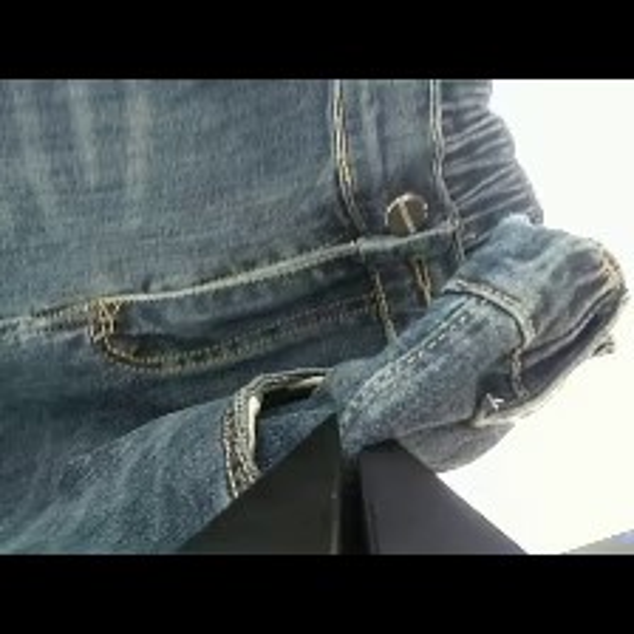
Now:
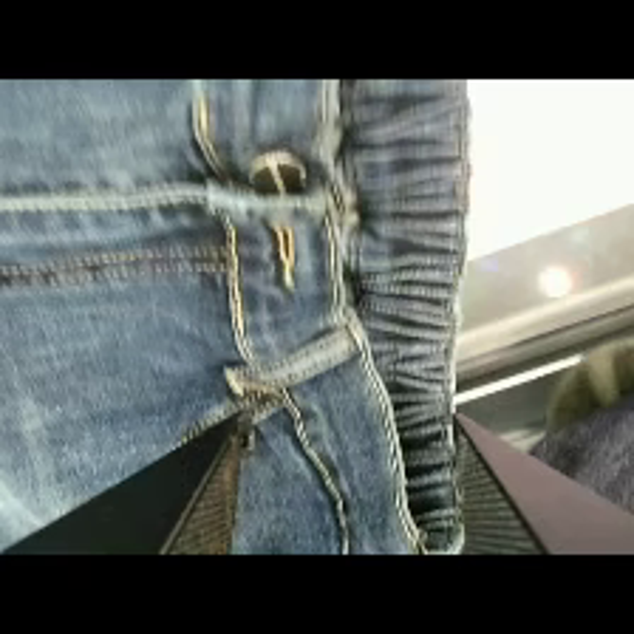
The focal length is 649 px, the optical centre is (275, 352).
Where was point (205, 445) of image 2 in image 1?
on the gripper
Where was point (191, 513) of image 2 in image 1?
on the gripper
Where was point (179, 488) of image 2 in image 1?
on the gripper
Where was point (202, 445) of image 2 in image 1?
on the gripper
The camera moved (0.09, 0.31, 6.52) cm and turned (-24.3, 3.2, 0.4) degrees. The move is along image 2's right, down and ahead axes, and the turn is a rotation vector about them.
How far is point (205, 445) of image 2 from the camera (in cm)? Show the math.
Match in image 1: it moves with the camera, so can't triangulate
Estimated depth ≈ 14.3 cm
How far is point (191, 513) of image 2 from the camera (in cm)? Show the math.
Match in image 1: it moves with the camera, so can't triangulate
Estimated depth ≈ 12.4 cm
